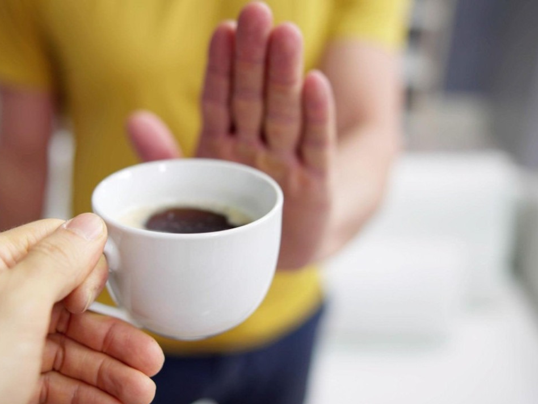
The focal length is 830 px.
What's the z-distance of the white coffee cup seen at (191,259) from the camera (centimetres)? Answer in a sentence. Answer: The z-distance from the camera to the white coffee cup seen at (191,259) is 33.8 cm.
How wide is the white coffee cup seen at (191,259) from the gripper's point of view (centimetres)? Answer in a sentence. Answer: Side to side, the width of the white coffee cup seen at (191,259) is about 8.1 cm.
